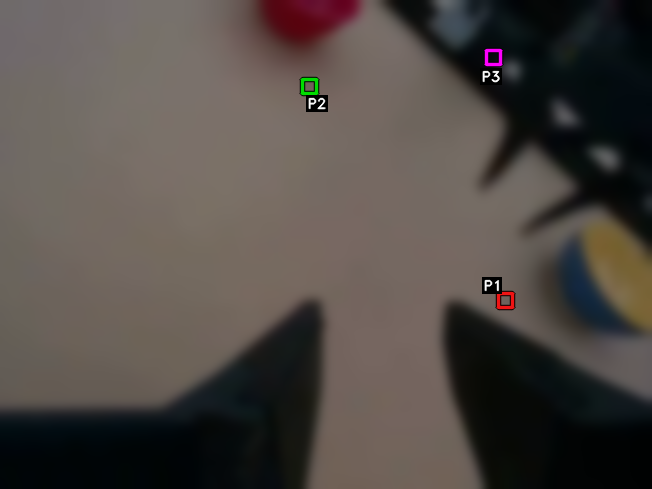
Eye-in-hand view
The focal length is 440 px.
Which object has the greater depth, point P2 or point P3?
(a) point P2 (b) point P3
b
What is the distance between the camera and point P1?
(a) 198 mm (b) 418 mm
b
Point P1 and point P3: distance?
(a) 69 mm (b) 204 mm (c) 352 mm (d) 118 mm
c
